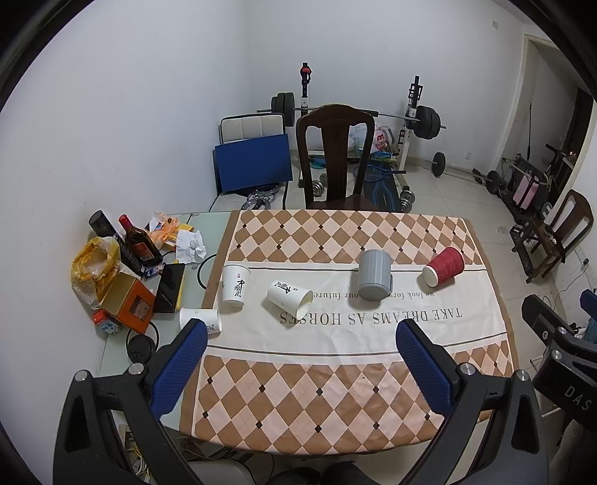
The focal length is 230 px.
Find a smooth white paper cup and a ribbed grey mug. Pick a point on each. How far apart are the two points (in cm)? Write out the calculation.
Smooth white paper cup: pixel (288, 299), depth: about 47.7 cm
Ribbed grey mug: pixel (372, 273), depth: about 49.3 cm
Gap across the image: about 19.3 cm
Depth gap = 49.3 - 47.7 = 1.6 cm
Distance = sqrt(gap across the image^2 + depth gap^2) = sqrt(19.3^2 + 1.6^2) = 19.4 cm
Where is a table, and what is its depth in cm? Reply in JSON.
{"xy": [191, 287], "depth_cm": 56.7}
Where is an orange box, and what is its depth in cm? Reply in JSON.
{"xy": [128, 303], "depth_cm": 41.9}
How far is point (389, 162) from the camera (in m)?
1.910
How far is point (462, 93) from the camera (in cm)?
148.3
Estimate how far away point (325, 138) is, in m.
1.026
